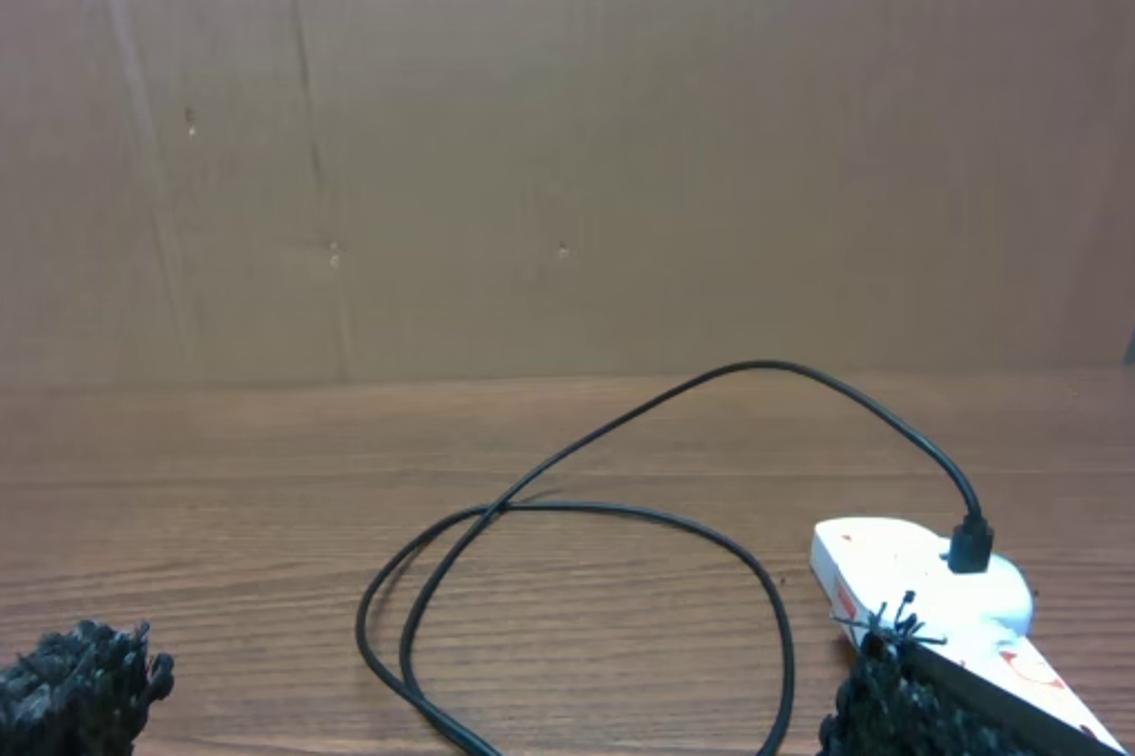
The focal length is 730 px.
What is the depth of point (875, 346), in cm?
61.3
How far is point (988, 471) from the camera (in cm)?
46.3
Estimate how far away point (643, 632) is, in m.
0.35
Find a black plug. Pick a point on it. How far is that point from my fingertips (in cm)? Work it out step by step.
Where the fingertips would meet: at (500, 663), depth ≈ 9.5 cm
Black plug: at (971, 545), depth ≈ 28.7 cm
Ahead = object depth - fingertip depth = 28.7 - 9.5 = 19.2 cm
Right of the fingertips ≈ 18.8 cm
Down from the fingertips ≈ 2.4 cm
Total distance = √(ahead² + right² + down²) = √(19.2² + 18.8² + 2.4²) = 27.0 cm
